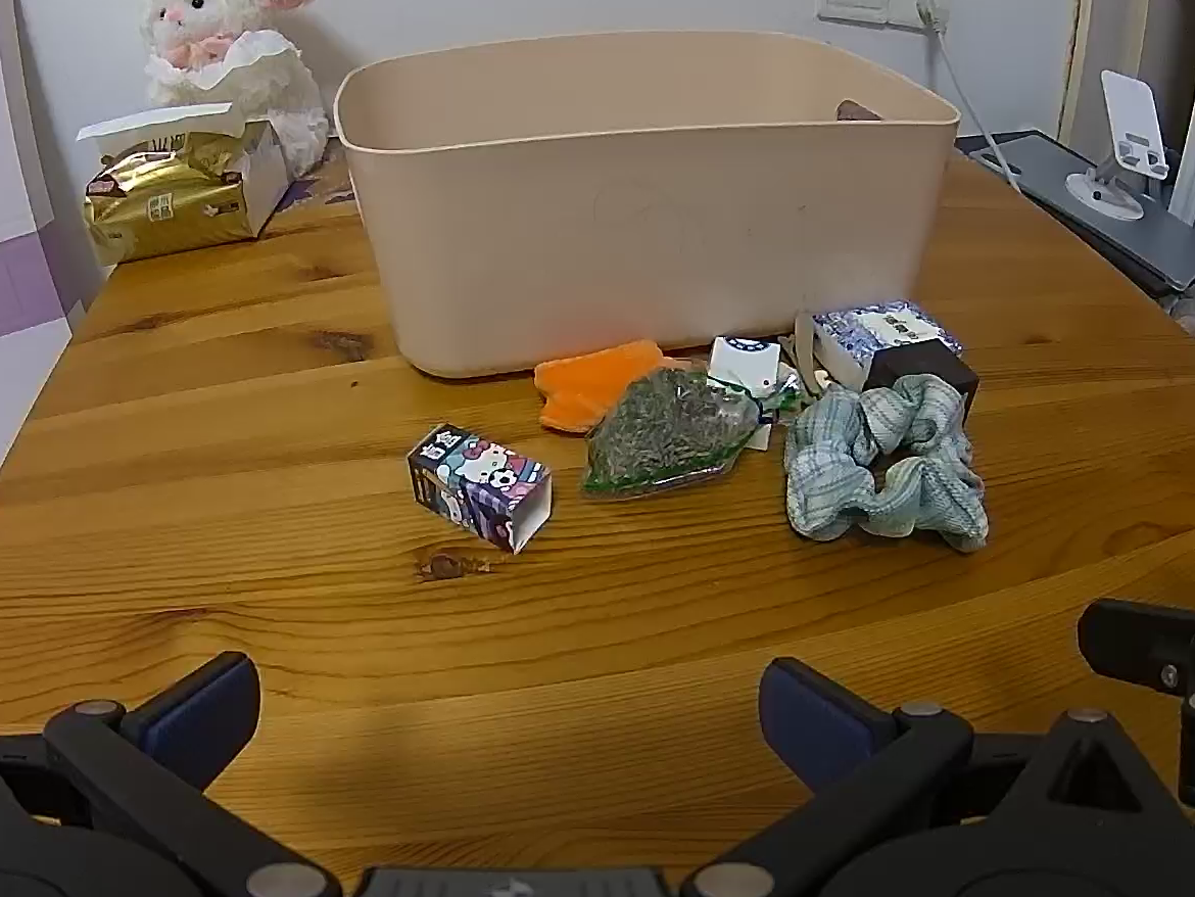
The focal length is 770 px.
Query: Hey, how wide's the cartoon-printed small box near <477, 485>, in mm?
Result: It's about 33 mm across.
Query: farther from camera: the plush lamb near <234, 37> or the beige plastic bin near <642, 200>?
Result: The plush lamb, by depth.
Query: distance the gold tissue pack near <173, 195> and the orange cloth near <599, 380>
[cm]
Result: roughly 34.9 cm
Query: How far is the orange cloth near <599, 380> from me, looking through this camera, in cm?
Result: The orange cloth near <599, 380> sits about 30.2 cm away.
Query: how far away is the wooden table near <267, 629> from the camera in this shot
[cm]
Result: 25.2 cm.
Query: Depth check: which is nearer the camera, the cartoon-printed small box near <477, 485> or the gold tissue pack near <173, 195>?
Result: The cartoon-printed small box, I think.
